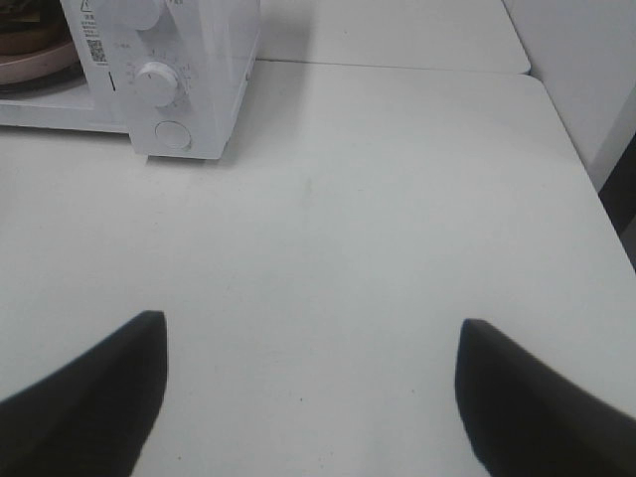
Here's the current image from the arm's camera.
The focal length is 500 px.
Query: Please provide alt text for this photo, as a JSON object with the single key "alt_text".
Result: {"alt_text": "A mostly empty white surface seen from above, with two dark gripper fingers at the bottom and a light grey device with round fittings at the upper left."}
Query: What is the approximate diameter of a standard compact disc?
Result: A standard compact disc is approximately 12 centimetres in diameter.
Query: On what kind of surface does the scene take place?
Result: A plain white tabletop
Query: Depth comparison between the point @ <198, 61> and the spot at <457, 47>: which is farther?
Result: the spot at <457, 47>
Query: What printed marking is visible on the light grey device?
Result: A small square black-and-white code resembling a QR code is printed on it.
